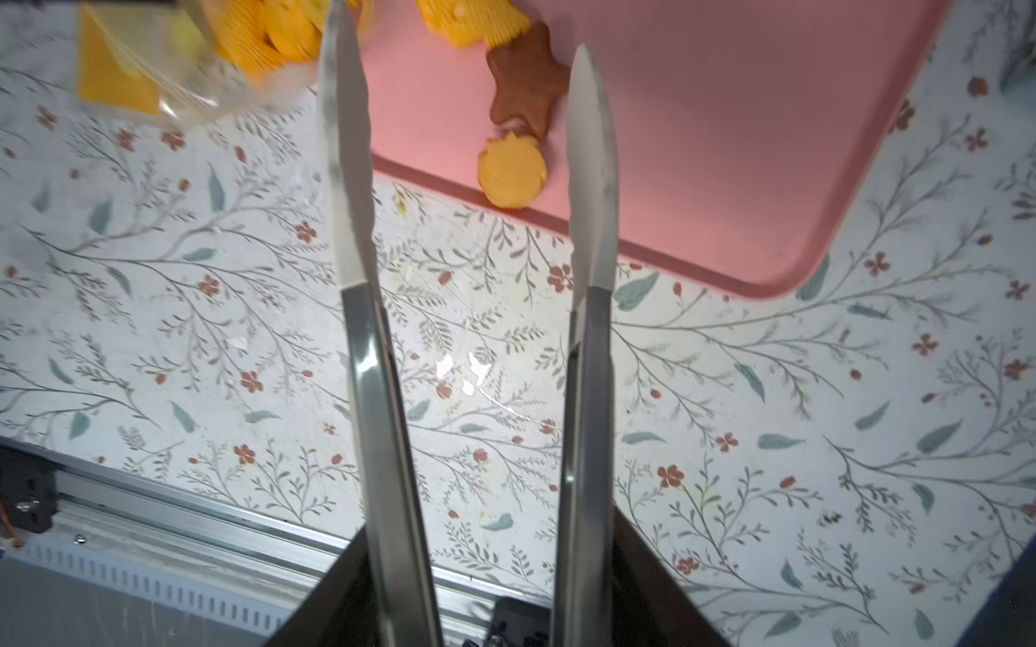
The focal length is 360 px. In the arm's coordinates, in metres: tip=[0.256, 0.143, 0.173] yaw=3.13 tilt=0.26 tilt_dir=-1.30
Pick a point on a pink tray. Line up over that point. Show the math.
Pink tray: pixel (729, 140)
Where the gripper would land: (522, 342)
Error right in the picture ≈ 0.121 m
Error up in the picture ≈ 0.122 m
Picture right, in the arm's axes = (cos(yaw), sin(yaw)) = (cos(3.13), sin(3.13)) = (-1.000, 0.012)
Picture up, in the arm's axes = (-sin(yaw), cos(yaw)) = (-0.012, -1.000)
Move = error right × picture right + error up × picture up = 0.121 × (-1.000, 0.012) + 0.122 × (-0.012, -1.000) = (-0.122, -0.121) m
New position = tip + move = (0.256, 0.143) + (-0.122, -0.121) = (0.134, 0.022) m
Length of the move = √((-0.122)² + (-0.121)²) = 0.172 m
Lined up before moving (within 0.02 m)? 0.172 ≥ 0.02, so no
